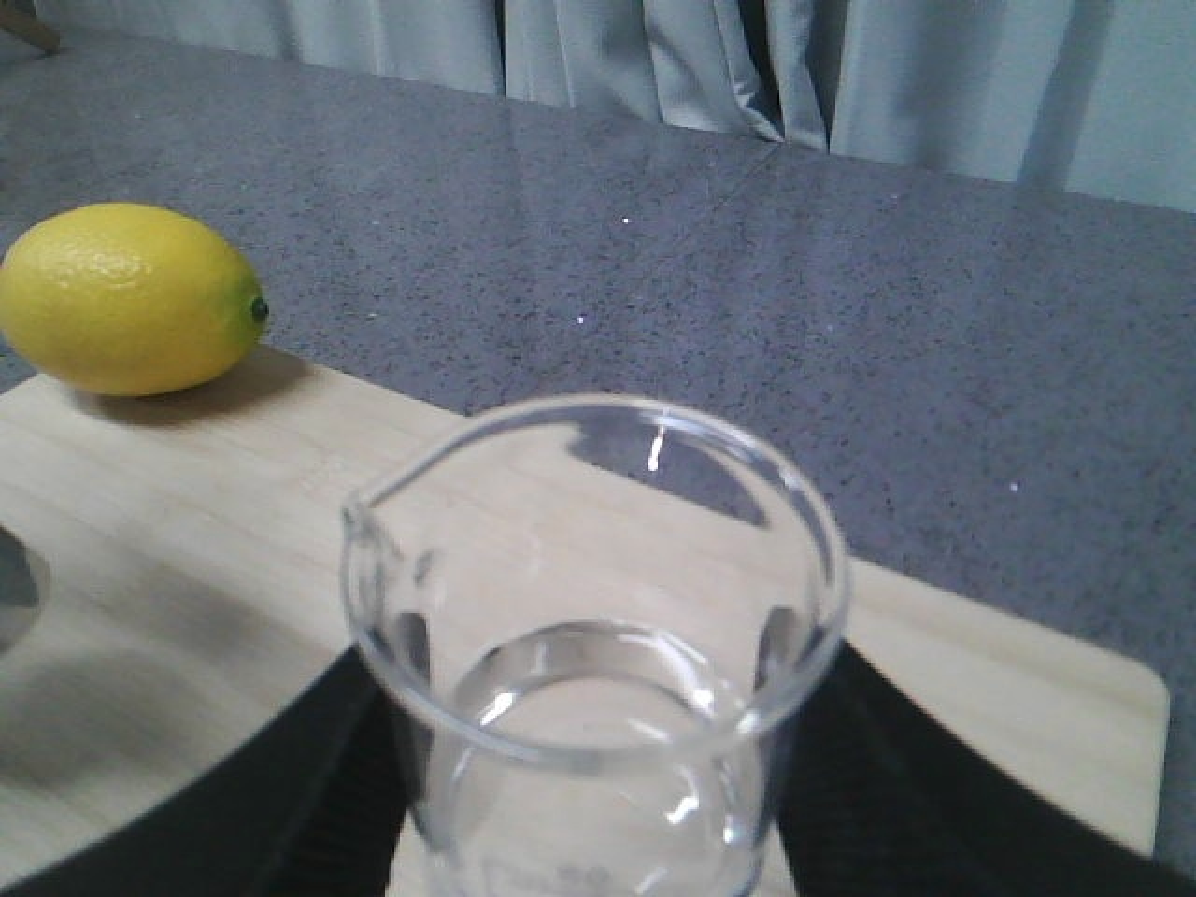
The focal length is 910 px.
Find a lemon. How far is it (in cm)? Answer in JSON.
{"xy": [126, 298], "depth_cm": 28.6}
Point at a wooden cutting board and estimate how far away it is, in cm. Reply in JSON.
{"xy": [180, 514], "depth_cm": 28.0}
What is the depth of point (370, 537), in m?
0.101
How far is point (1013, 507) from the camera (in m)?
0.304
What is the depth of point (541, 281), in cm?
42.8
